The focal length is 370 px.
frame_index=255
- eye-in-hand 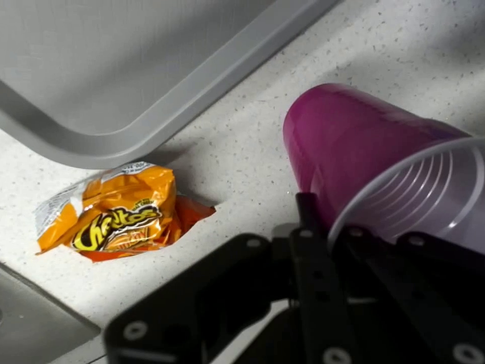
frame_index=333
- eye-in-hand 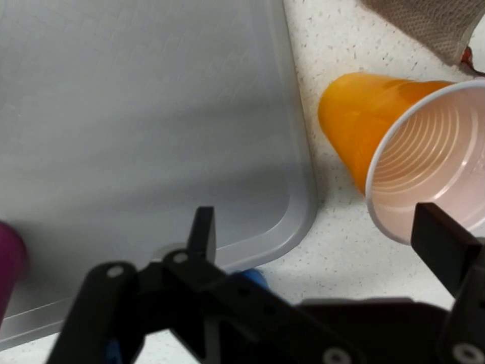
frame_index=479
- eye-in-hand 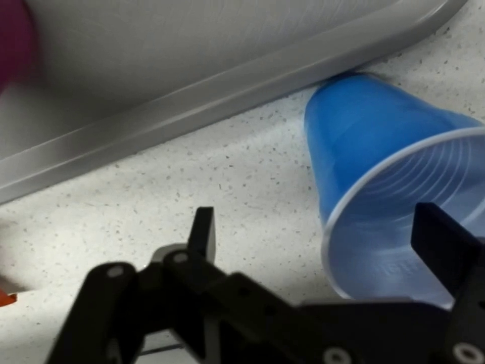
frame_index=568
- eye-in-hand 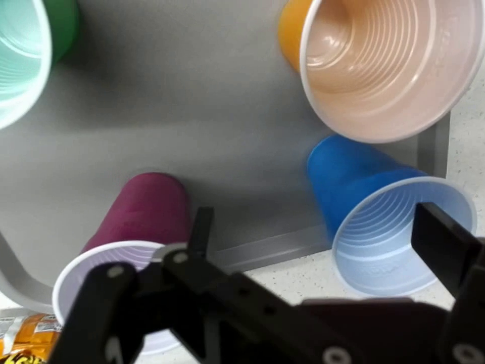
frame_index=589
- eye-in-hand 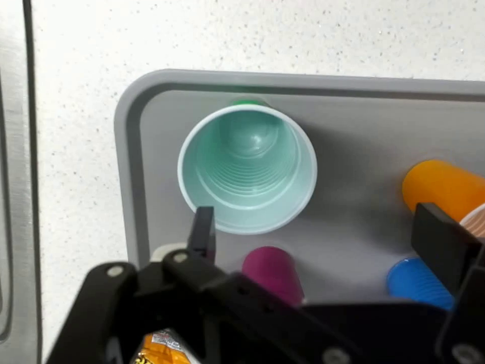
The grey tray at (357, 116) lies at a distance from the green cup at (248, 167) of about 0.116 m.
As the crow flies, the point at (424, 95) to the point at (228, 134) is 0.184 m.
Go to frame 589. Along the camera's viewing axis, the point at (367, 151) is 0.364 m out.
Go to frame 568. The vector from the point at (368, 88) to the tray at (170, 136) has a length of 0.156 m.
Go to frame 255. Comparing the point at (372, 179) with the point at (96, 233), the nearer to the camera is the point at (372, 179).
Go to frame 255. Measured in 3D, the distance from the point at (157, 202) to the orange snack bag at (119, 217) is 0.029 m.
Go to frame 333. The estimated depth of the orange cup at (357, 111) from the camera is 0.218 m.
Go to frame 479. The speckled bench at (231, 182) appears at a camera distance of 0.262 m.
